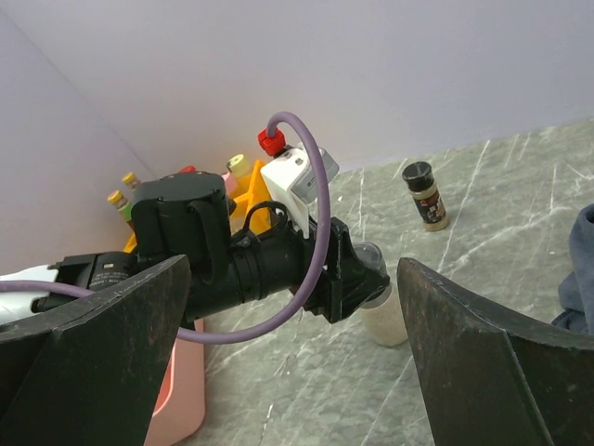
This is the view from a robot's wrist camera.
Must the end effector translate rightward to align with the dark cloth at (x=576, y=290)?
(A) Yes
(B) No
(A)
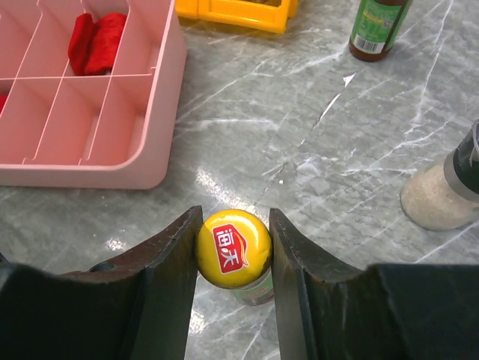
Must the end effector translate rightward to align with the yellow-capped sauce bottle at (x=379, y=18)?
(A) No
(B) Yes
(B)
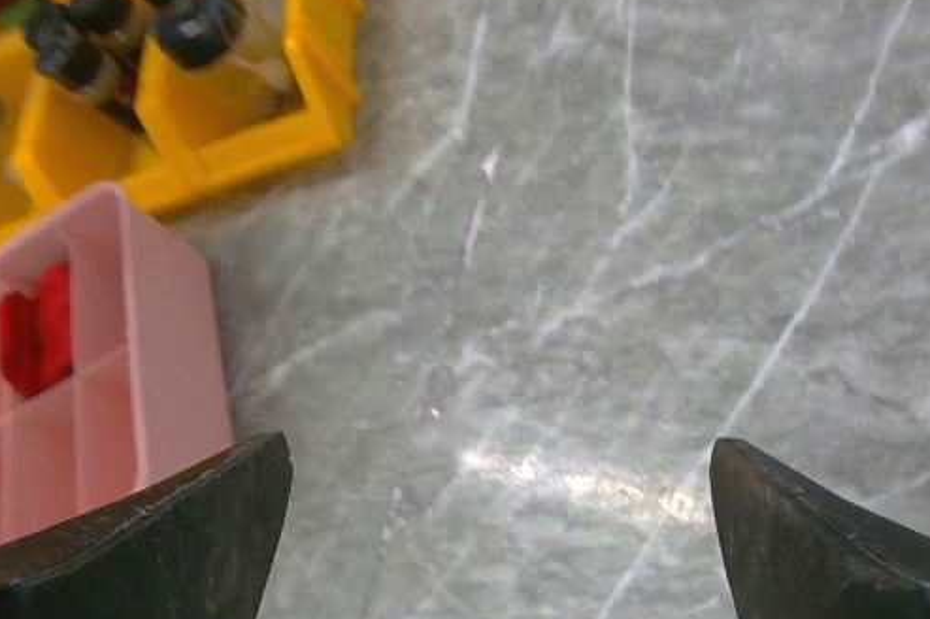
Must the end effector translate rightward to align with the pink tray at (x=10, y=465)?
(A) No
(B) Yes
(A)
